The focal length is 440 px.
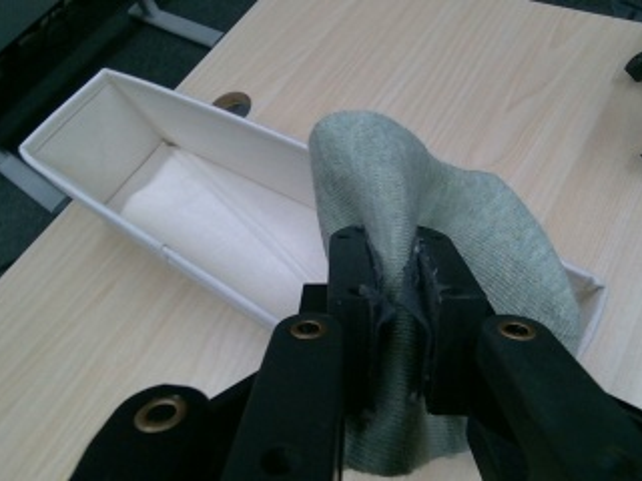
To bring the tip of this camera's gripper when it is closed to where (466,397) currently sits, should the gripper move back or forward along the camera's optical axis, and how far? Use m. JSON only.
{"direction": "back", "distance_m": 0.033}

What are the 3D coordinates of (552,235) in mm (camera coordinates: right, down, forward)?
(176, -4, 319)

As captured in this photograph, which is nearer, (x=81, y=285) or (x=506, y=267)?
(x=506, y=267)

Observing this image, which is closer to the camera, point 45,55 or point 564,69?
point 564,69

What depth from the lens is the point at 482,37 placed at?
1.401 feet

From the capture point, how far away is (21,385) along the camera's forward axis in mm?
375

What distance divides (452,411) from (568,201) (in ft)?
1.006

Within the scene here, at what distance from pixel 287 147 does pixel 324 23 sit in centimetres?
27.3

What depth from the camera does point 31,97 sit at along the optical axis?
5.523 feet

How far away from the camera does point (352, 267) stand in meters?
0.090

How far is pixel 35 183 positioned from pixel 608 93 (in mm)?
1578

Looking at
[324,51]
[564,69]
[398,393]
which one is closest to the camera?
[398,393]

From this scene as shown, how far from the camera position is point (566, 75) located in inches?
15.06

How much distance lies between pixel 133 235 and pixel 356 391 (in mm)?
248

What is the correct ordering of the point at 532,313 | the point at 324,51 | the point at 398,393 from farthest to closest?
1. the point at 324,51
2. the point at 532,313
3. the point at 398,393

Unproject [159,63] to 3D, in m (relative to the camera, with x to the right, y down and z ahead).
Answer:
(-0.578, -0.640, 1.602)

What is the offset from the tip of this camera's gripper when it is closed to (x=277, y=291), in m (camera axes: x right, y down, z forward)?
(-0.050, 0.032, 0.230)

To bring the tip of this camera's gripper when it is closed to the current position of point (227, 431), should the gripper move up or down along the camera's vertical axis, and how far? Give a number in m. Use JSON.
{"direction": "down", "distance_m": 0.022}

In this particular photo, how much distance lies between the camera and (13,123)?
1632 mm

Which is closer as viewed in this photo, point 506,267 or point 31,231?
point 506,267

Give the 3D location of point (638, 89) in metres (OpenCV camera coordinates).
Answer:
(0.276, -0.132, 0.357)

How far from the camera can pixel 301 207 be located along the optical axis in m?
0.373

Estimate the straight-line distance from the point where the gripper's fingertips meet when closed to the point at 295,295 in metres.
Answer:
0.231

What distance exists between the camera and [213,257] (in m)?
0.371

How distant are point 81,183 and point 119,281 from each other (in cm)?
9.5

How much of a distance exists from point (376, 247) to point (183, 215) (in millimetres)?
324

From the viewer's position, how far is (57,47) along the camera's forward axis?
1800 millimetres
